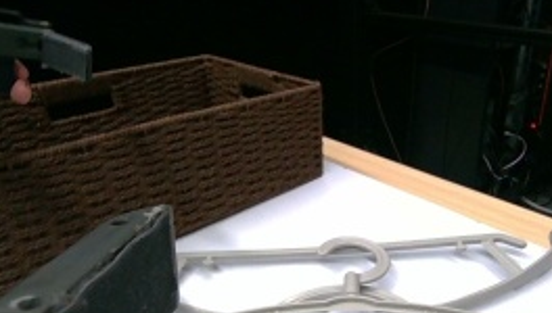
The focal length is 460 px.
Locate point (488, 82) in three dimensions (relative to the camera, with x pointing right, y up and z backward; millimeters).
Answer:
(646, 228, -1327)

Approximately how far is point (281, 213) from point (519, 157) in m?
1.437

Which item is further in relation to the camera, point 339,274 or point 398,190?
point 398,190

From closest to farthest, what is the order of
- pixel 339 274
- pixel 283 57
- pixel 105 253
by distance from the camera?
pixel 105 253
pixel 339 274
pixel 283 57

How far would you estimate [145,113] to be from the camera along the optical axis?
2.296 ft

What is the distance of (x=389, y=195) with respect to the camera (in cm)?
52.4

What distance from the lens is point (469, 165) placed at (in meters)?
1.449

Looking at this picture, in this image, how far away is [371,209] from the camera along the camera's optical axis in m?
0.498

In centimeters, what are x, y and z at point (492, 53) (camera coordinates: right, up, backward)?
(64.5, 31.1, -130.2)

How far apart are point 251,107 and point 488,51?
42.49 inches

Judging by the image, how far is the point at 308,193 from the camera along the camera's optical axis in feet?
1.797

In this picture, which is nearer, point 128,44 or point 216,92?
point 216,92

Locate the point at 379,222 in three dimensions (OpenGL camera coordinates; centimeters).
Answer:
(11.1, -7.0, -47.2)

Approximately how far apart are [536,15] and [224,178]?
1.305 metres

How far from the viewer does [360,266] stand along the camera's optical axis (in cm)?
40.5

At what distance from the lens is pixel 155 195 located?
0.449m

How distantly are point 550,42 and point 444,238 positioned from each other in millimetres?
680

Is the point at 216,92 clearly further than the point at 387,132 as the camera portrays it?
No

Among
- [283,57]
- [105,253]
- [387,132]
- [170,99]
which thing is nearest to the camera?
[105,253]

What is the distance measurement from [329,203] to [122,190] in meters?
0.218

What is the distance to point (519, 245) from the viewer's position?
1.263 ft

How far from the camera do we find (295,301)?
0.361m

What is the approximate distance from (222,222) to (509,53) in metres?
1.377
